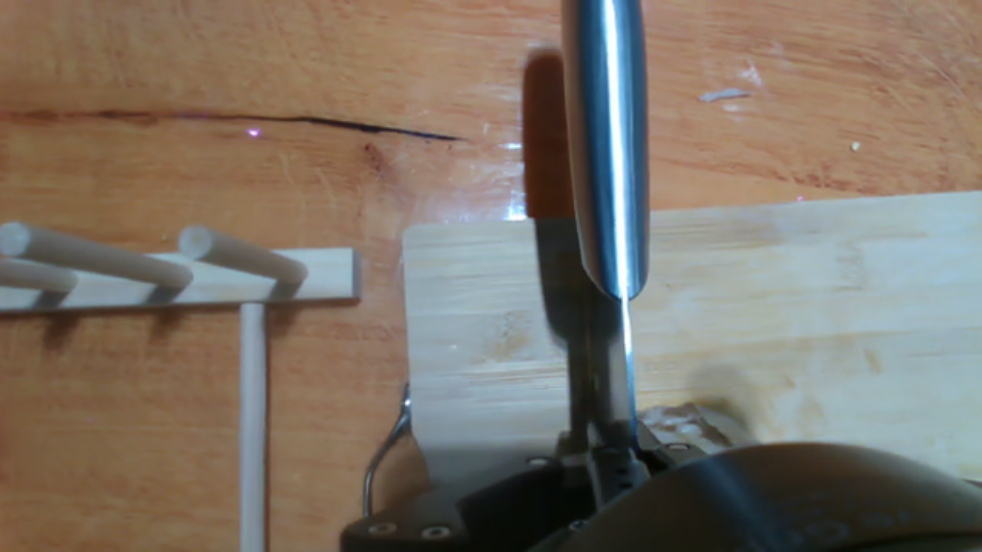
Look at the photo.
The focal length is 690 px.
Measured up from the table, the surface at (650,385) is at 0.017 meters.
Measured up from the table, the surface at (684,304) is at 0.017 meters.
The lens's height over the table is 0.284 meters.
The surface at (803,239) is 0.018 meters above the table.
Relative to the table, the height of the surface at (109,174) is 0.000 meters.
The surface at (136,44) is 0.000 meters above the table.
